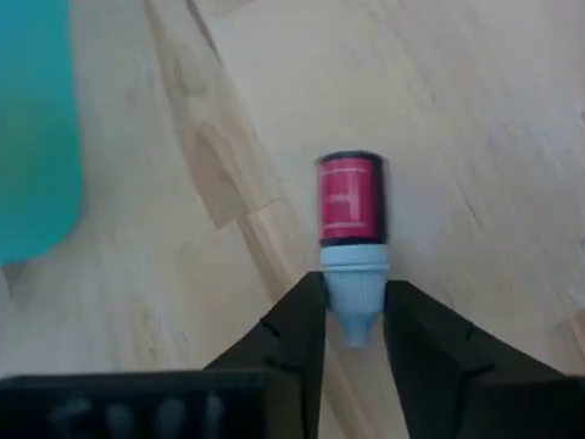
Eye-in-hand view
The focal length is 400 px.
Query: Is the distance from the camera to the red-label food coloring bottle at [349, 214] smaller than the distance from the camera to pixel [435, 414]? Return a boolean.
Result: False
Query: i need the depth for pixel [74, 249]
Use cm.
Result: Approximately 12.1 centimetres.
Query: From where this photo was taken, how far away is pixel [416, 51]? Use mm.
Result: Approximately 117 millimetres.
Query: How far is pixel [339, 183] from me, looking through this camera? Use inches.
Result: Approximately 3.9 inches.
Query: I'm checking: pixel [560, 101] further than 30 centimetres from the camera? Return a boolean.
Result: False
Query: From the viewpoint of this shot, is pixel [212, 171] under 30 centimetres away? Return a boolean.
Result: True
